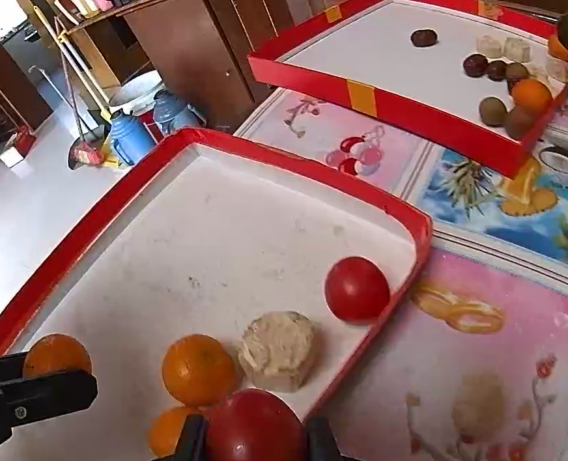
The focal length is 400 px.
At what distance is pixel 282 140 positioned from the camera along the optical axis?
0.315m

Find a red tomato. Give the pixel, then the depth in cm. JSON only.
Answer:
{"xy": [255, 445], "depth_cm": 9.0}

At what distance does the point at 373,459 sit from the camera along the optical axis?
0.515 feet

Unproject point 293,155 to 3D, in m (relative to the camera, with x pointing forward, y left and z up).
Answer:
(0.247, -0.006, 0.047)

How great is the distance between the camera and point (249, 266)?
237 millimetres

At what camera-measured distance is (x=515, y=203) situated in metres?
0.229

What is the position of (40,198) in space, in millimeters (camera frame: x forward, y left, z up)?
(2075, 1426, 259)

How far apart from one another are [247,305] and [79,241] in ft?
0.448

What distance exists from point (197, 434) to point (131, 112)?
174.1 centimetres

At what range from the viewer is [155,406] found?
192 millimetres

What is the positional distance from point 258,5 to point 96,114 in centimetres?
126.7

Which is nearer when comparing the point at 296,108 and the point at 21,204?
the point at 296,108

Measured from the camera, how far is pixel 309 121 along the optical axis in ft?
1.068

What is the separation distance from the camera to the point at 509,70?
29.4 centimetres

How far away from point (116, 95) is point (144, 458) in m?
1.922

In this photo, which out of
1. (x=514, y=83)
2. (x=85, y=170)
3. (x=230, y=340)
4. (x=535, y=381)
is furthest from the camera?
(x=85, y=170)

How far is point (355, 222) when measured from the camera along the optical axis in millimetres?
242
